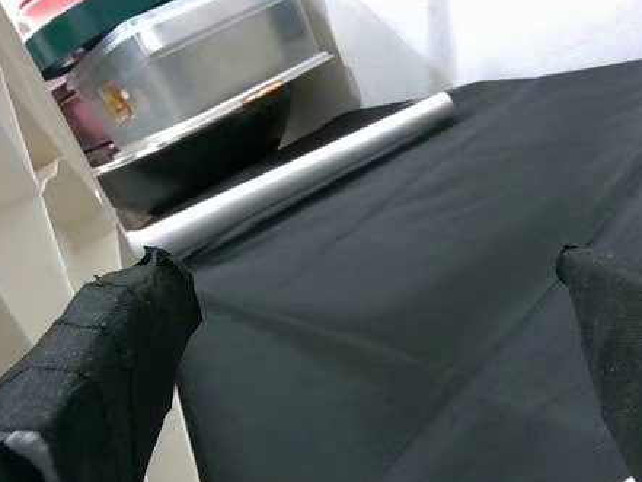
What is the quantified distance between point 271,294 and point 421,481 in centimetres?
22.3

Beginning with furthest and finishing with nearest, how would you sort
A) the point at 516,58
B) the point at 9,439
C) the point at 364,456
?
the point at 516,58 → the point at 364,456 → the point at 9,439

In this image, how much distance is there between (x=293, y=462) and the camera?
9.57 inches

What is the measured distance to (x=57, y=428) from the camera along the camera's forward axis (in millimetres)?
62

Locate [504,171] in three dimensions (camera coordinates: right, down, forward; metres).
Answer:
(0.136, -0.052, 0.436)

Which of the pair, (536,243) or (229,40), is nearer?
(536,243)

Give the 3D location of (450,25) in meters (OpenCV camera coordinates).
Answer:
(0.159, -0.265, 0.718)

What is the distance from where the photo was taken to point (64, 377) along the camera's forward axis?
0.066 metres

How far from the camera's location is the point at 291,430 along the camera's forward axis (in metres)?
0.263

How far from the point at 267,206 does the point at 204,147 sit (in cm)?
24.6

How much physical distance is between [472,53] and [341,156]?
10.35 inches

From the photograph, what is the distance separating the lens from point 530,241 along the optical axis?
328 millimetres

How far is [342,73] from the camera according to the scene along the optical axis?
88.6 centimetres

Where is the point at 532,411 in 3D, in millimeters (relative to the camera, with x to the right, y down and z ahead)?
(75, 61, 212)

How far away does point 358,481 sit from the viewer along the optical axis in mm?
218

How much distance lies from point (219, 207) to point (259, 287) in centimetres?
15.7

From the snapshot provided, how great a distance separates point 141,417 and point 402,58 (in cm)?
79.0

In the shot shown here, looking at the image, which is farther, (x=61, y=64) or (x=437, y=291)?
(x=61, y=64)

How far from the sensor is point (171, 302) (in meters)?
0.095

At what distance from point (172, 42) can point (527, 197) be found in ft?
1.660

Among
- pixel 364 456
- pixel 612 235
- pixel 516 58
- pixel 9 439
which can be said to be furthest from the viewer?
pixel 516 58

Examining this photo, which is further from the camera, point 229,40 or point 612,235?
point 229,40

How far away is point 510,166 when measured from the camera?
441 mm
